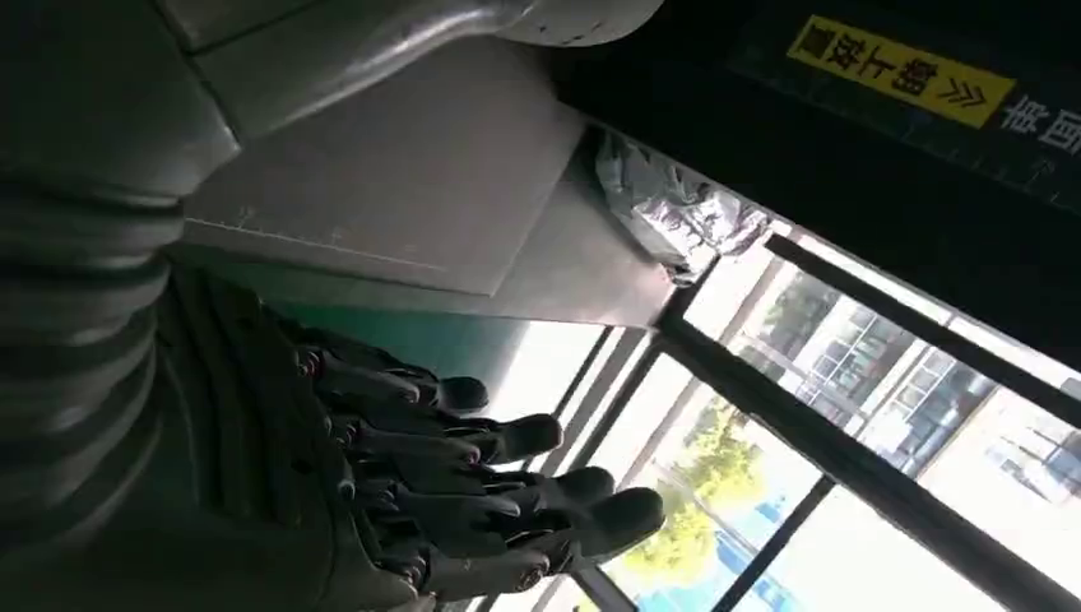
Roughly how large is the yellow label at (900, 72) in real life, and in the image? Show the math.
Actual span ≈ 9.1 cm
Edge pixels: (797, 38), (998, 105)
Span in the image = √((998 - 797)² + (105 - 38)²) = 212 px
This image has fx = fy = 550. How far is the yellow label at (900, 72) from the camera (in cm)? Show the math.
Distance = focal length · actual span / span in the image = 550 · 9.1 / 212 = 23.6 cm
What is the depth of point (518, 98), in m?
0.32
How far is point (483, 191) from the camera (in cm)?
35.1
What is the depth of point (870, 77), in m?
0.25
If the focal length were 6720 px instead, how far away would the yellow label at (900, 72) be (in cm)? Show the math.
Distance = focal length · actual span / span in the image = 6720 · 9.1 / 212 = 288.5 cm
